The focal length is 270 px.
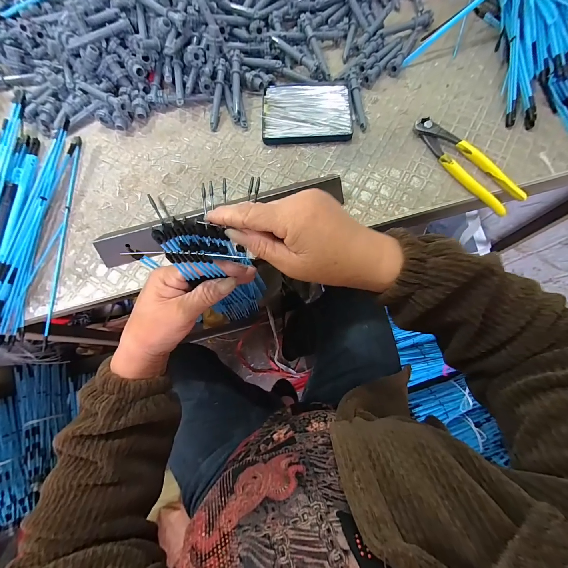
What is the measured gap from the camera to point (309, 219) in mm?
187

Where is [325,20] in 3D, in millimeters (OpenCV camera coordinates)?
(65, -414, 431)

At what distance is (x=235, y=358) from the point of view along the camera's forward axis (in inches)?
43.13

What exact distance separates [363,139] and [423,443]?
1.228 ft

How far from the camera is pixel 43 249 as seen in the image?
1.216 ft

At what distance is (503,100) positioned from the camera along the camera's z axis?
39.5 cm

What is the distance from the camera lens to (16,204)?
1.136 feet

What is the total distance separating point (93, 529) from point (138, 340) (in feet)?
0.51

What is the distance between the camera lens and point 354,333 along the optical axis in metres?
0.51

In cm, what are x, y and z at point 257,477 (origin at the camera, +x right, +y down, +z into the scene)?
(-2.2, 16.1, 22.8)

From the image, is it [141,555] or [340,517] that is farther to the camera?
[141,555]

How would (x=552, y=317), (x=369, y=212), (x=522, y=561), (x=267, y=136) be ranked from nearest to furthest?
(x=522, y=561)
(x=552, y=317)
(x=369, y=212)
(x=267, y=136)

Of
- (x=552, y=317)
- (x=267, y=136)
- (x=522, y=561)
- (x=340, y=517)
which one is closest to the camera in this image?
(x=522, y=561)

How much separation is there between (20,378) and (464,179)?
1.24 metres

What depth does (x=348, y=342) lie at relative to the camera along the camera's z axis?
0.51 m

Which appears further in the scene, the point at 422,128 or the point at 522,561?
the point at 422,128

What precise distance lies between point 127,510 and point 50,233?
1.159 feet

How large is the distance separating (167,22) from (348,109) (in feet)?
0.92

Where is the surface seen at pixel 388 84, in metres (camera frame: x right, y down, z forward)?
(0.158, -0.303, 0.417)

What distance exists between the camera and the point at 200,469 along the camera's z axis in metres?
0.44

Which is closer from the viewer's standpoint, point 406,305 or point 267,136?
point 406,305

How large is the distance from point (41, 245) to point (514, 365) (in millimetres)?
548

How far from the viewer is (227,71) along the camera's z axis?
0.40 meters
